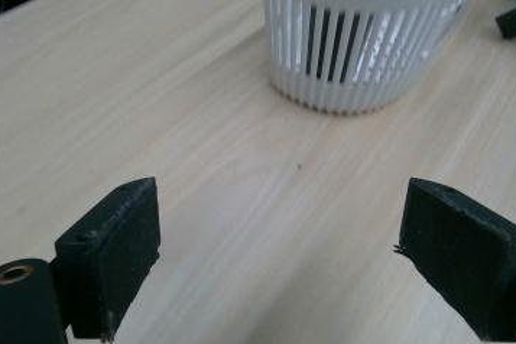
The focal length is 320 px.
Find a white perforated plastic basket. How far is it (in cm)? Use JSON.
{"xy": [353, 46], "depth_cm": 18.6}
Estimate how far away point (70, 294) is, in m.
0.065
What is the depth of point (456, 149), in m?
0.217
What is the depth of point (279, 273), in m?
0.176
